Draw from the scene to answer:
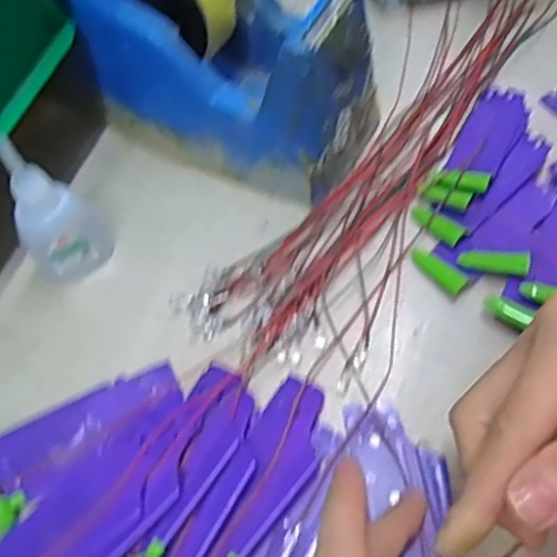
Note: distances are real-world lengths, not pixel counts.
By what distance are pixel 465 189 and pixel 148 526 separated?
0.208 m

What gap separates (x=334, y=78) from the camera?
11.18 inches

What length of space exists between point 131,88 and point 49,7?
53 millimetres

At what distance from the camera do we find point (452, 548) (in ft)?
0.650

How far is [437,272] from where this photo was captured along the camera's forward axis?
0.304 meters

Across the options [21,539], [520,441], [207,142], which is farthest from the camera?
[207,142]

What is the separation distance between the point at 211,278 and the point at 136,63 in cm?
10.9

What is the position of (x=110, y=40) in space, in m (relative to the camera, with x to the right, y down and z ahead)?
(-0.079, -0.112, 0.301)

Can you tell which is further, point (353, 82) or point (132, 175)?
point (132, 175)

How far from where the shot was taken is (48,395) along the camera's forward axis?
0.942ft

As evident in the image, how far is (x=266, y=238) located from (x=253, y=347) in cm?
6.1

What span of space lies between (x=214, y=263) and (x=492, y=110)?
172mm

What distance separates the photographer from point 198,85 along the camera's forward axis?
29.9 cm

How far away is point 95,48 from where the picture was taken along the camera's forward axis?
1.027ft

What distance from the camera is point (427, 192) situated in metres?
0.324

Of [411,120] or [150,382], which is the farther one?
[411,120]

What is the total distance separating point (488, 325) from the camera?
28.8cm

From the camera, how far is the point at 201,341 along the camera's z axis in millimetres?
300

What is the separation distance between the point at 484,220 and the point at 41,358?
217 millimetres

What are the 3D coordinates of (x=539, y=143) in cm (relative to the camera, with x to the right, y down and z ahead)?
(13.5, -7.0, 32.8)

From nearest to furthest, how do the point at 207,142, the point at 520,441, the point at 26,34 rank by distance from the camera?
the point at 520,441, the point at 26,34, the point at 207,142

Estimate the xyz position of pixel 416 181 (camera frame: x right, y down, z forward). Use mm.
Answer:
(70, -49, 323)

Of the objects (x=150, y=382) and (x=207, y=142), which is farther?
(x=207, y=142)
